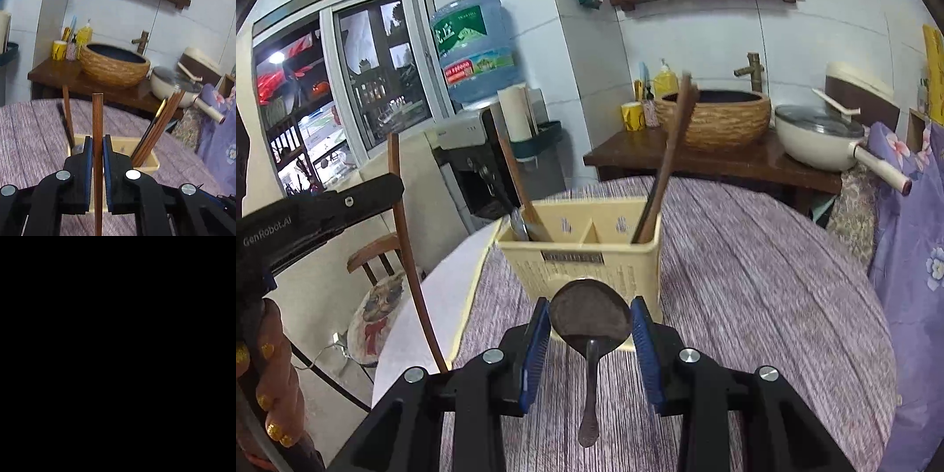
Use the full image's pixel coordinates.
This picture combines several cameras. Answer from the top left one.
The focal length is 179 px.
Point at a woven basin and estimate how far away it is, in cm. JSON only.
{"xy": [114, 66], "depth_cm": 79.8}
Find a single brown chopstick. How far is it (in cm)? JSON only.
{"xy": [97, 120], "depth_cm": 12.5}
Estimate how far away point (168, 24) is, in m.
1.075
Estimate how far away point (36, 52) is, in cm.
87.2
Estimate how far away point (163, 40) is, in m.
1.123
